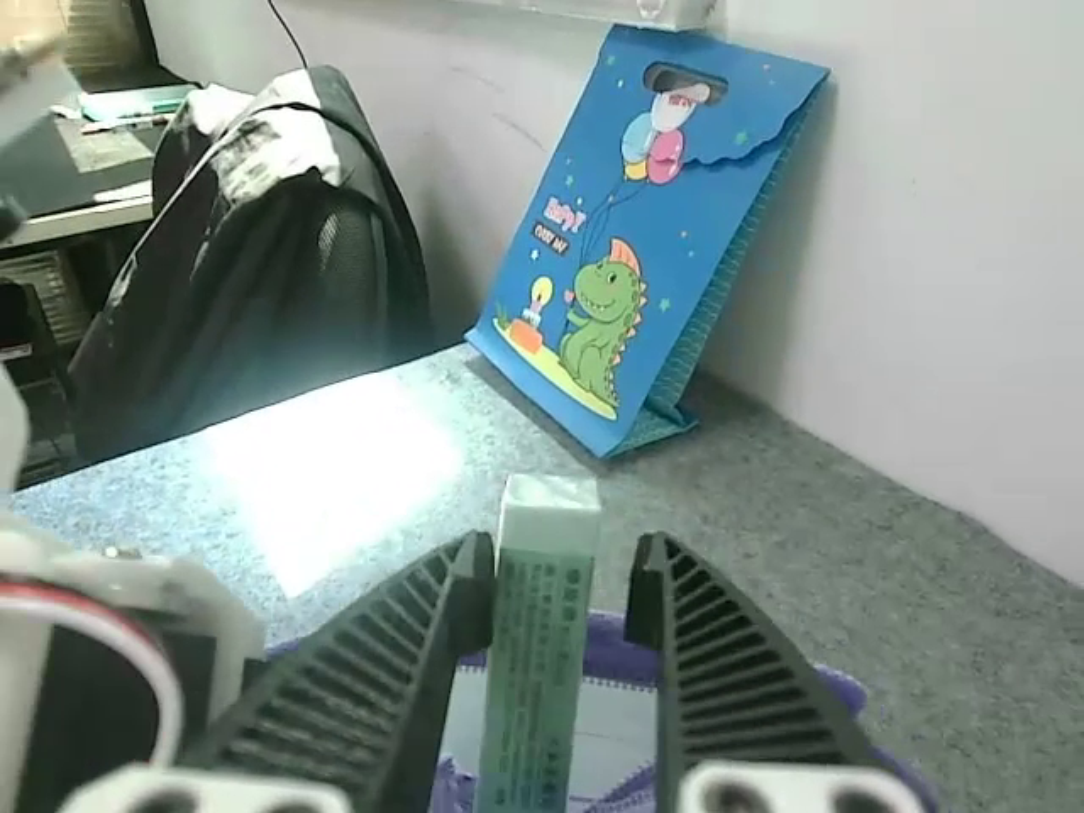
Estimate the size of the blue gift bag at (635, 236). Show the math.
True size: about 27.6 cm
Endpoints: (562, 426), (712, 36)
Size in pixels = sqrt((712 - 562)^2 + (426 - 36)^2) = 418 px
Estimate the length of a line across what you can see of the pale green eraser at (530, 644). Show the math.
True size: about 1.6 cm
Endpoints: (492, 641), (585, 650)
Size in pixels = sqrt((585 - 492)^2 + (650 - 641)^2) = 93 px
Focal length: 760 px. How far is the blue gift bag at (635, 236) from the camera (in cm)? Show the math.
Distance = focal length * true size / size in pixels = 760 * 27.6 / 418 = 50.2 cm
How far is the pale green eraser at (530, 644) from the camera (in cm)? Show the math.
Distance = focal length * true size / size in pixels = 760 * 1.6 / 93 = 13.1 cm
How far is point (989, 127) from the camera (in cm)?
38.6
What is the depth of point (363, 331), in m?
0.74
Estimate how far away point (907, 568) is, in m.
0.42
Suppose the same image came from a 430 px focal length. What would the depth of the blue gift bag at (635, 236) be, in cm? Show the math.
Distance = focal length * true size / size in pixels = 430 * 27.6 / 418 = 28.4 cm
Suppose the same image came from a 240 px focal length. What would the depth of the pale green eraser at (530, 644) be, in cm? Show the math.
Distance = focal length * true size / size in pixels = 240 * 1.6 / 93 = 4.1 cm
